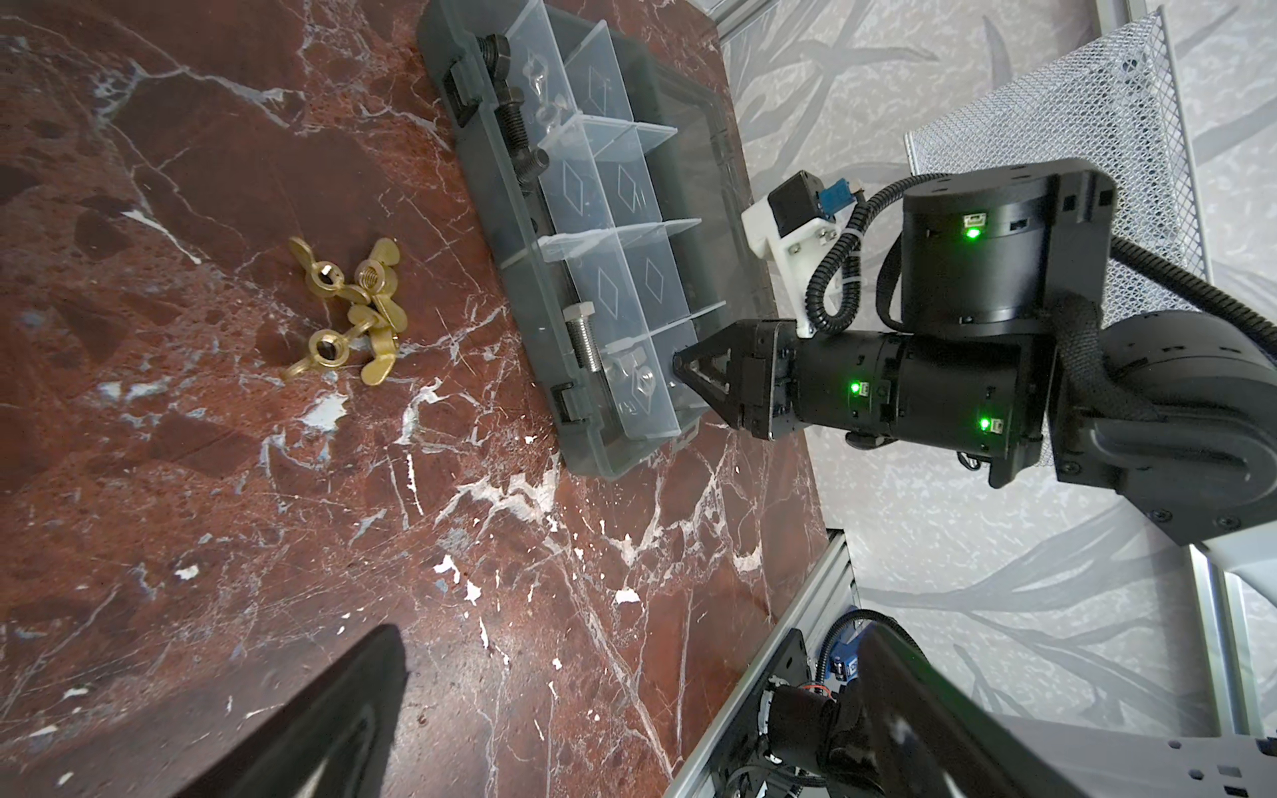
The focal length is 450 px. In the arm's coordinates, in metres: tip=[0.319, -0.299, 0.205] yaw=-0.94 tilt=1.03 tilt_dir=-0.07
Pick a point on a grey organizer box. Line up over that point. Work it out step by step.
Grey organizer box: at (587, 456)
Going straight down, the gripper lands at: (345, 580)
Gap right in the picture ≈ 0.123 m
Gap up in the picture ≈ 0.065 m
Picture right, in the arm's axes = (cos(yaw), sin(yaw)) = (cos(-0.94), sin(-0.94)) = (0.590, -0.808)
Picture up, in the arm's axes = (-sin(yaw), cos(yaw)) = (0.808, 0.590)
Move = gap right · picture right + gap up · picture up = 0.123 · (0.590, -0.808) + 0.065 · (0.808, 0.590) = (0.125, -0.061) m
New position = tip + move = (0.319, -0.299) + (0.125, -0.061) = (0.444, -0.360) m
Length of the move = √(0.125² + (-0.061)²) = 0.139 m
Lined up already (within 0.02 m)? 0.139 ≥ 0.02, so no
